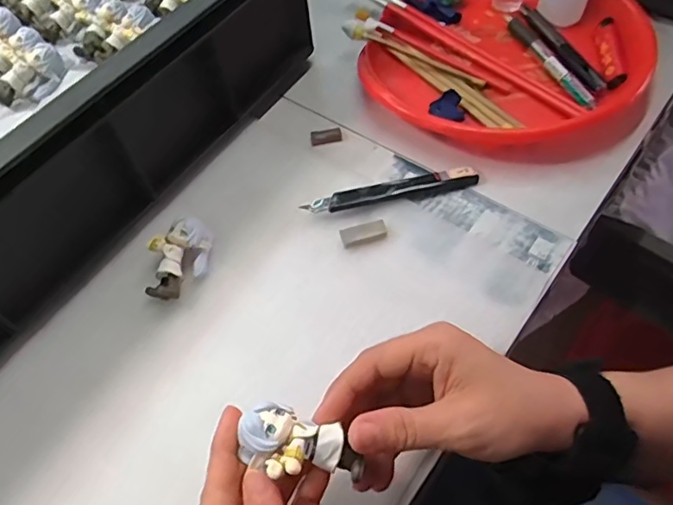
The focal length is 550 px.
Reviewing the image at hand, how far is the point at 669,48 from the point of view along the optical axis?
51.1 centimetres

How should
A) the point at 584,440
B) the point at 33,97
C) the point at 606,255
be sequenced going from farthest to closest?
the point at 606,255, the point at 33,97, the point at 584,440

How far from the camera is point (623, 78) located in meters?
0.471

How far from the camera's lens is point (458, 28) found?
530 millimetres

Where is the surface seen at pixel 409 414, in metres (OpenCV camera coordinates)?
(0.035, 0.077, 0.265)

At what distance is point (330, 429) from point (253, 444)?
0.037 metres

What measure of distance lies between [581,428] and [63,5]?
1.714ft

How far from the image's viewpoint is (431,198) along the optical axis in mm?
434

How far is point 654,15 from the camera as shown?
51.9cm

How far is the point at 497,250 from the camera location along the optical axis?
0.403 m

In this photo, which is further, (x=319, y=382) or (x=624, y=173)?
(x=624, y=173)

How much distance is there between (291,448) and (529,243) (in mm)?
241

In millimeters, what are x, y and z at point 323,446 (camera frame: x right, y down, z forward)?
(-6, 92, 263)

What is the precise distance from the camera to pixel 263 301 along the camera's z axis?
38.9cm

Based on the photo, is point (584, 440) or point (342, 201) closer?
point (584, 440)

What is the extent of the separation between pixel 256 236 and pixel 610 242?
38.7 centimetres

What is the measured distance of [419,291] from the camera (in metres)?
0.387

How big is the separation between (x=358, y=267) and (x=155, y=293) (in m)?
0.144

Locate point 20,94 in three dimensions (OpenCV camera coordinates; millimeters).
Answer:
(-259, -129, 447)

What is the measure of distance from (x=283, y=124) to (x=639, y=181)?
1.285 ft

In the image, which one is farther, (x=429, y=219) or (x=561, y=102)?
(x=561, y=102)

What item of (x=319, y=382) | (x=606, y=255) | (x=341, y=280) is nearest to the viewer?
(x=319, y=382)

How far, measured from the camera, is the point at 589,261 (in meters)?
0.629
